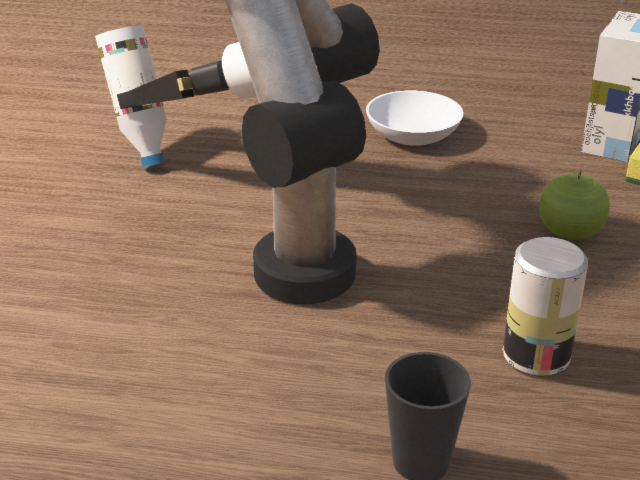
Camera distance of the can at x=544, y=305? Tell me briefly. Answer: Estimated at 0.898 m.
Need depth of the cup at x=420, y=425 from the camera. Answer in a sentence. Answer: It's roughly 0.787 m from the lens.
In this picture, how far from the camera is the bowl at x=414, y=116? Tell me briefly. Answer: 1.407 m or so.
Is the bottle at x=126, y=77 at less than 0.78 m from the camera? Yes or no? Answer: No
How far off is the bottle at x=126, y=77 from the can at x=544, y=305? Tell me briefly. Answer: About 0.622 m apart.
